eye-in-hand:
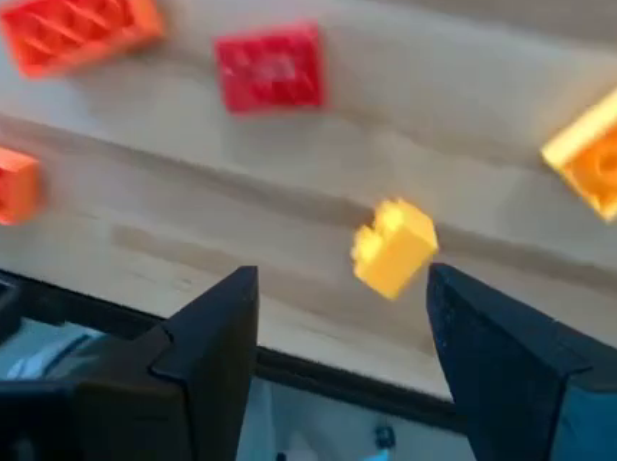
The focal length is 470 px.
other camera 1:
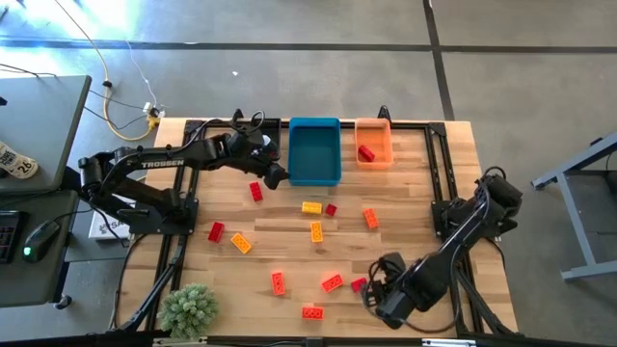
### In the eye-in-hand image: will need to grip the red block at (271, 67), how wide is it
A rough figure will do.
Around 4 cm

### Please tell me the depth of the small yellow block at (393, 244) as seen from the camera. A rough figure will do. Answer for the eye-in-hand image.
Around 19 cm

